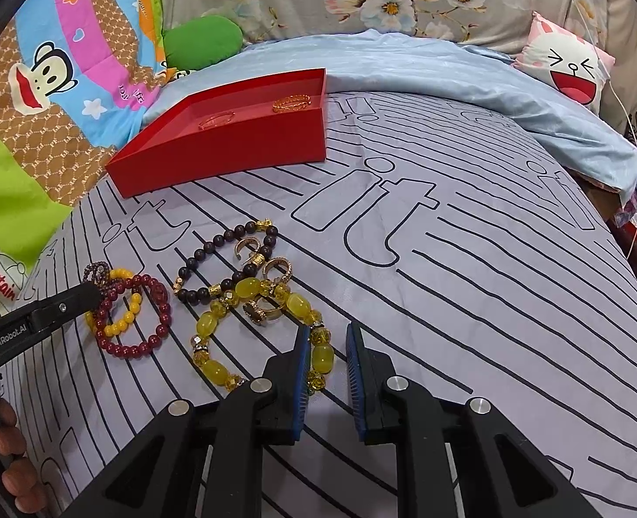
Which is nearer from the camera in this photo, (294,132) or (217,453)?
(217,453)

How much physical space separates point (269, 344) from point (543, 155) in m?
0.357

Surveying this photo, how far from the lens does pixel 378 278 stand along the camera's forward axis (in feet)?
0.475

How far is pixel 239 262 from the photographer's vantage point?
0.166 m

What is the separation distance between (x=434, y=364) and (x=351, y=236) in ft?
0.297

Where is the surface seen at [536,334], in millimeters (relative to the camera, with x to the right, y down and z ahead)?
(116, 40, 106)

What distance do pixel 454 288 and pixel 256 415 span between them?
118 millimetres

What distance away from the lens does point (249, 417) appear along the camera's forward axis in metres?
0.060

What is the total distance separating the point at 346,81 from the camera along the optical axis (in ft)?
1.172

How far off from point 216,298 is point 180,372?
0.048 metres

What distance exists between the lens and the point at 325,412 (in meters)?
0.103

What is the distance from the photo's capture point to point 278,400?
70mm

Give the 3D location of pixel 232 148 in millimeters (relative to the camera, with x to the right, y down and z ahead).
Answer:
(-75, -97, 215)

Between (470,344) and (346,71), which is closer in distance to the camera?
(470,344)

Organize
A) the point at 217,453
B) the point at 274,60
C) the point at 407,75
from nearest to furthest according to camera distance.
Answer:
1. the point at 217,453
2. the point at 407,75
3. the point at 274,60

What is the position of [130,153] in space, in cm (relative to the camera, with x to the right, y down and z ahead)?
(-23.2, -13.1, 25.6)

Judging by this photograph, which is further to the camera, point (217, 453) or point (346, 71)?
point (346, 71)

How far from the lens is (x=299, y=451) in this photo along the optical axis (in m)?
0.093

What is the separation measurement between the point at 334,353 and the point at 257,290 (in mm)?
53

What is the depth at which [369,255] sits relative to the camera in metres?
0.156

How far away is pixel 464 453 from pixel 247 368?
0.102 meters

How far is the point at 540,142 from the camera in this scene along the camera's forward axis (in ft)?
1.060

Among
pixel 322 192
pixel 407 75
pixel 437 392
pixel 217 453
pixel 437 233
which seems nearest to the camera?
pixel 217 453
